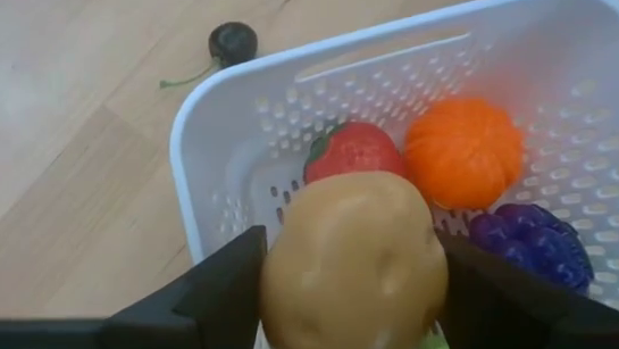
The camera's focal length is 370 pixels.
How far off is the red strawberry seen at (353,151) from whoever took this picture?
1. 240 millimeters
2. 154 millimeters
2.

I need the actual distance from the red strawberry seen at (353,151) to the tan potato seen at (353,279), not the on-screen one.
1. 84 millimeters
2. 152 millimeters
1.

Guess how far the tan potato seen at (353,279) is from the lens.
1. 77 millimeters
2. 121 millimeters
1.

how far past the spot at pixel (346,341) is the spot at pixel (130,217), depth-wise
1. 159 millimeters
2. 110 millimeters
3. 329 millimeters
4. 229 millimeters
2.

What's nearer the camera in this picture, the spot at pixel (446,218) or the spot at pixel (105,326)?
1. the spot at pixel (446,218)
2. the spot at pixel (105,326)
2.

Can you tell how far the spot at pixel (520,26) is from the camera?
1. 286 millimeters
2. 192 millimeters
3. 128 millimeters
3.

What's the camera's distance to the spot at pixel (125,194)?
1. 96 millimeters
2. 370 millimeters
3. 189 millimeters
3.

